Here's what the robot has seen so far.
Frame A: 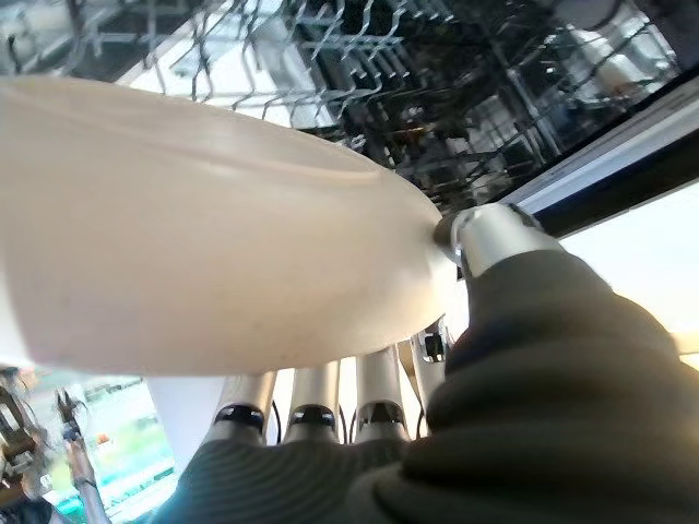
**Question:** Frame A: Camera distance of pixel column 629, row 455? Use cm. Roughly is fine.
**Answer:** It's roughly 4cm from the lens.

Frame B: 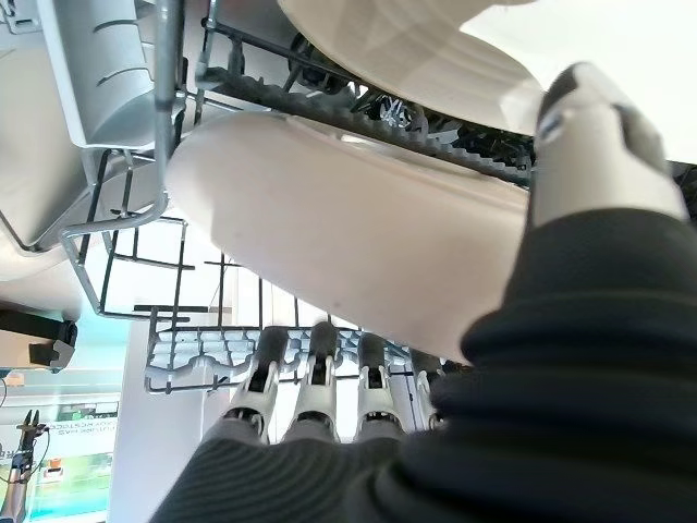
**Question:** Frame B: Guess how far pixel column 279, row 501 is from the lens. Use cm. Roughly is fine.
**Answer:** Its depth is about 6cm.

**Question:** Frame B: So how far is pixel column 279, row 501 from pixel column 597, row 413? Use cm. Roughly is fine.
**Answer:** I'd say 5cm.

